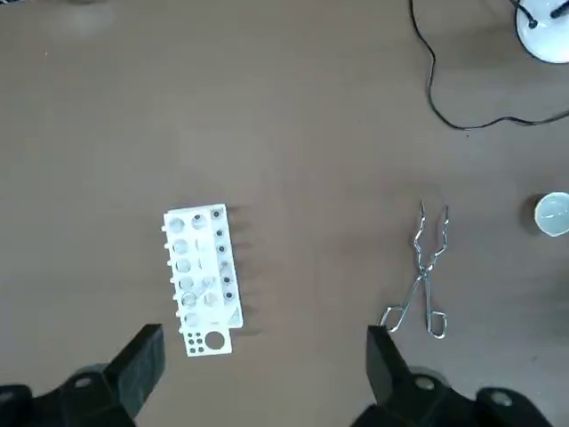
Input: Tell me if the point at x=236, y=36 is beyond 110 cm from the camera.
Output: Nope
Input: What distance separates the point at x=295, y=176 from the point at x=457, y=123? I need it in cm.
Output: Approximately 27.3 cm
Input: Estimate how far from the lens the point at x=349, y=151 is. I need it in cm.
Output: Approximately 56.7 cm
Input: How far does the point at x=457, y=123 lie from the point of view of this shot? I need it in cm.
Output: Approximately 54.9 cm
